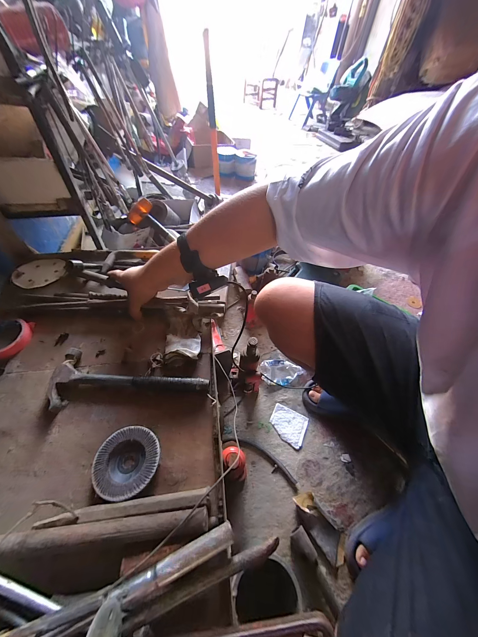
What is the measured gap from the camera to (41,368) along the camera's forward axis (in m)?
0.447

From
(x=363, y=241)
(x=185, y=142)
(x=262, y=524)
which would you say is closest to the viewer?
(x=363, y=241)

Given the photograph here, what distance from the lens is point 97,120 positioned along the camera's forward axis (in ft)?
2.889

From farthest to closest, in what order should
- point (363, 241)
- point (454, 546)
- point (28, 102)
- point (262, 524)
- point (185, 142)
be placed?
point (185, 142), point (262, 524), point (28, 102), point (454, 546), point (363, 241)

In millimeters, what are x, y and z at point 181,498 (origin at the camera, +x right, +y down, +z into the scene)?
(-80, 251, 315)

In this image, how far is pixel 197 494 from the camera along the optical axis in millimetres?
316

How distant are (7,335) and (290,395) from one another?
76.3 cm

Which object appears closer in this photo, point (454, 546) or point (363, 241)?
point (363, 241)

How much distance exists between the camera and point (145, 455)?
351mm

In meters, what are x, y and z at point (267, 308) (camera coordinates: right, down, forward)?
(0.065, -0.023, 0.505)

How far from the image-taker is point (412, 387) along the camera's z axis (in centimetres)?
43.4

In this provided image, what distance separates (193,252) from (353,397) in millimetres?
438

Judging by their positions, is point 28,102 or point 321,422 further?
point 321,422

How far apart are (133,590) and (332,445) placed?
1.993ft

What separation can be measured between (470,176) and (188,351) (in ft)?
1.388

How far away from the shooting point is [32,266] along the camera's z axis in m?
0.614

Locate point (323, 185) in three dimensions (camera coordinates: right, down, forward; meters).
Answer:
(0.092, -0.146, 0.248)

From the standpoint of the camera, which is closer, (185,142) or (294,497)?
(294,497)

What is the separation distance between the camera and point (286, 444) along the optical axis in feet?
2.244

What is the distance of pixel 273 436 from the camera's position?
69.4cm

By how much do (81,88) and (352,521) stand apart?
1295mm

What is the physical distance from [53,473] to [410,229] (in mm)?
561

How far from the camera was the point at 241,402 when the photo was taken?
0.749 meters
